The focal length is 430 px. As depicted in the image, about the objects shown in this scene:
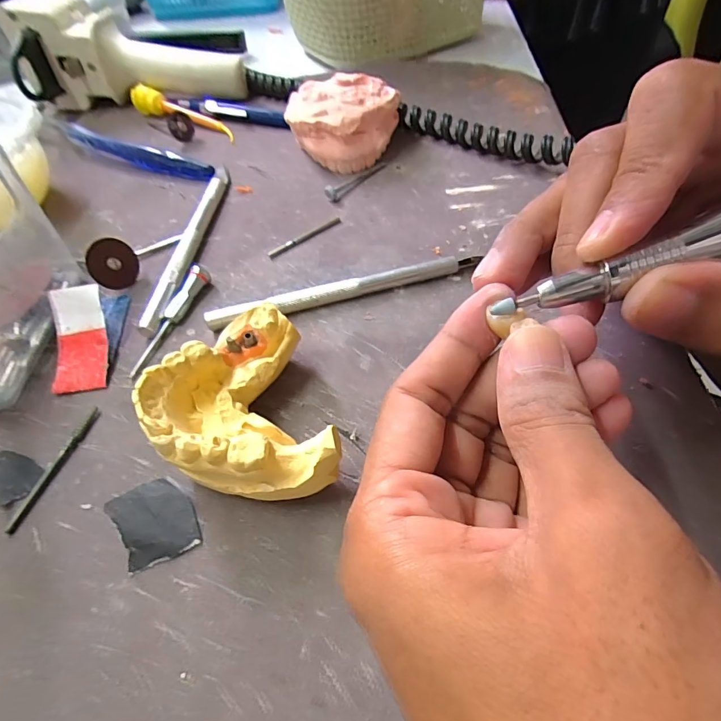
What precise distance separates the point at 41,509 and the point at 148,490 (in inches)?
1.51

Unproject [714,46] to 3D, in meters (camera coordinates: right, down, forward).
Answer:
(1.438, -1.259, 1.670)

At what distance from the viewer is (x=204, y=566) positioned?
13.8 centimetres

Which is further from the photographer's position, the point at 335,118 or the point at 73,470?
the point at 335,118

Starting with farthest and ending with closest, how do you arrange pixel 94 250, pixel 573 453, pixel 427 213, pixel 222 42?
1. pixel 222 42
2. pixel 427 213
3. pixel 94 250
4. pixel 573 453

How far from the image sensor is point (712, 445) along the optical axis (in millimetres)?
135

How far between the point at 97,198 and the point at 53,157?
78 millimetres

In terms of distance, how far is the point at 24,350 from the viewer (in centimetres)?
19.8

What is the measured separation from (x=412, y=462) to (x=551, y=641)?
0.161 feet

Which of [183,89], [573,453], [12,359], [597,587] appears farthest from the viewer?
[183,89]

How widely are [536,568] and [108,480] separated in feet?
0.498

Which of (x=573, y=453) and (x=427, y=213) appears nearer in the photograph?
(x=573, y=453)

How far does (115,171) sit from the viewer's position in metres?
0.301

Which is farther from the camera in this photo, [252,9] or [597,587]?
[252,9]

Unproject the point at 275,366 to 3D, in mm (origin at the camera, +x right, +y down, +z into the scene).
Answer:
(-30, 3, 164)

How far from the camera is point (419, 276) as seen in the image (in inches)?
7.94

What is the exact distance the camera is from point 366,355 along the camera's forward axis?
0.598 feet

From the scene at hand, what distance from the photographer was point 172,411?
0.472 feet

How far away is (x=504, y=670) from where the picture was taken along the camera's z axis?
0.194ft

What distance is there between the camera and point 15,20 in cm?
32.8

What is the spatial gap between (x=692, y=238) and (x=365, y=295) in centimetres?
12.8

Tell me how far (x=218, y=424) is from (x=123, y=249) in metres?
0.125

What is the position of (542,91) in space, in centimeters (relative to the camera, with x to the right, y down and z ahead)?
(13.5, -19.4, 31.5)
